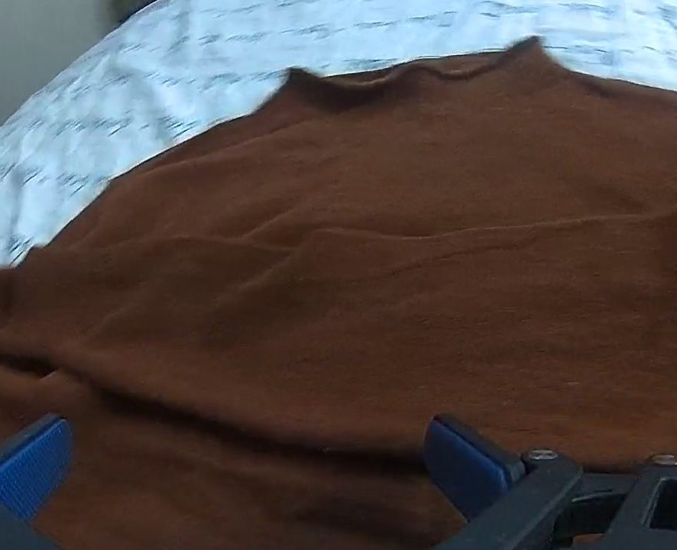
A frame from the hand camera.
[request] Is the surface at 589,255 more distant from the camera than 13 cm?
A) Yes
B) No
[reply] A
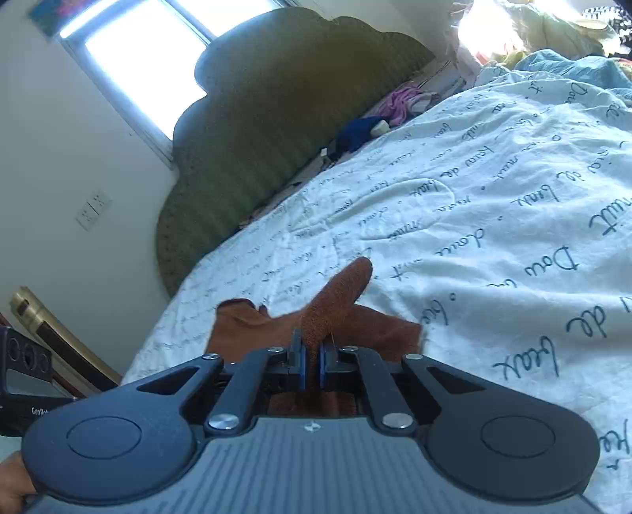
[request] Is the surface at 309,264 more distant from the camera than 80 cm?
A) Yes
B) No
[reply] B
